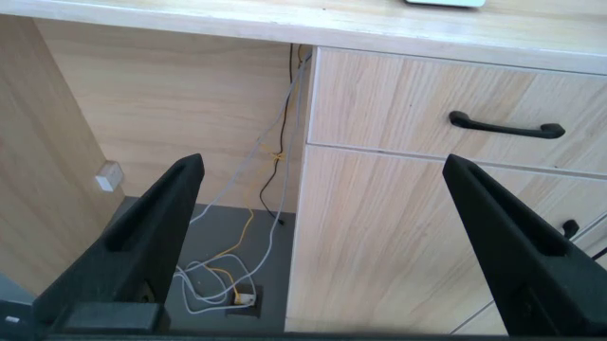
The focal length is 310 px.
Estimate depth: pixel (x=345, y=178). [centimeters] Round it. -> 41
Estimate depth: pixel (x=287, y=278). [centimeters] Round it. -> 117
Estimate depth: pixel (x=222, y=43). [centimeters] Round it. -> 85
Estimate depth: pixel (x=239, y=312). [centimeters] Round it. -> 109
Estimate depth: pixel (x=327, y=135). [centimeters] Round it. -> 36
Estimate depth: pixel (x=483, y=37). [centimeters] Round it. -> 28
